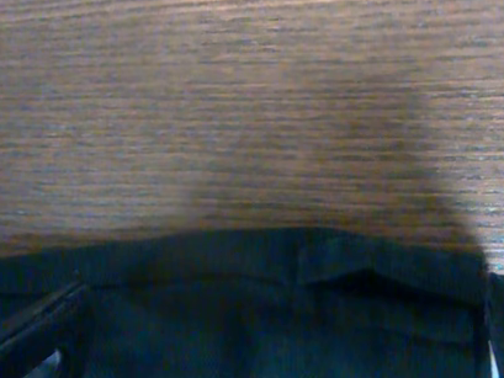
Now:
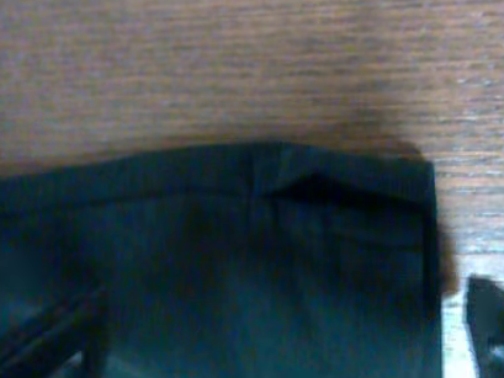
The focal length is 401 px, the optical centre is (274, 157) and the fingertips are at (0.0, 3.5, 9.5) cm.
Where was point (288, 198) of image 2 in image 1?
[331, 289]
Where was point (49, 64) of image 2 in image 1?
[91, 136]
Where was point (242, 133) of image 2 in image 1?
[283, 215]
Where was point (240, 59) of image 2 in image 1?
[285, 141]
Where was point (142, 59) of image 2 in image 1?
[184, 136]
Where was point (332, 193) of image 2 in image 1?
[378, 286]
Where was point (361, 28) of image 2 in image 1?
[408, 116]
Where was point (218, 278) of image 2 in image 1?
[253, 368]
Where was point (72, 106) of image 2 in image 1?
[111, 179]
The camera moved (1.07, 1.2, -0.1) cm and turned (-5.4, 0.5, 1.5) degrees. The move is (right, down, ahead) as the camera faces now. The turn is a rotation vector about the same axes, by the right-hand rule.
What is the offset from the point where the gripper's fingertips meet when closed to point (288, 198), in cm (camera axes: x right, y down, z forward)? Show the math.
Same point in image 1: (331, 289)
Lens distortion: small
Without the rotation = (331, 289) rotated by (5.4, -0.5, -1.5) degrees = (329, 247)
Disparity in y = 247 − 198 = 49 px
Pixels from centre = 247 − 157 = 90 px
Depth = (focal length × move down − pixels from centre × move ahead) / disparity = (401 × 1.2 − 90 × (-0.1)) / 49 = (481.2 − (-9)) / 49 = 490.2 / 49 = 10.0 cm
Right of the camera = (x − centre x) × depth / focal length = (288 − 274) × 10.0 / 401 = 0.3 cm
Down from the camera = (y − centre y) × depth / focal length = (198 − 157) × 10.0 / 401 = 1.0 cm
From the fingertips = (right, down, depth) − fingertips = (0.3, 1.0, 10.0) − (0.0, 3.5, 9.5) = (0.3, -2.5, 0.5) cm
Would the fingertips close on that exact spot? no
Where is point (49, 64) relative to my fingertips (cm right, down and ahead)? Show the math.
Same point in image 1: (91, 136)
Lens distortion: small
Without the rotation = (91, 136) rotated by (5.4, -0.5, -1.5) degrees = (84, 103)
Disparity in y = 103 − 64 = 39 px
Pixels from centre = 103 − 157 = -54 px
Depth = (focal length × move down − pixels from centre × move ahead) / disparity = (401 × 1.2 − (-54) × (-0.1)) / 39 = (481.2 − 5.4) / 39 = 475.8 / 39 = 12.2 cm
Right of the camera = (x − centre x) × depth / focal length = (49 − 274) × 12.2 / 401 = -6.8 cm
Down from the camera = (y − centre y) × depth / focal length = (64 − 157) × 12.2 / 401 = -2.8 cm
From the fingertips = (right, down, depth) − fingertips = (-6.8, -2.8, 12.2) − (0.0, 3.5, 9.5) = (-6.8, -6.3, 2.7) cm
Would the fingertips close on that exact spot? no
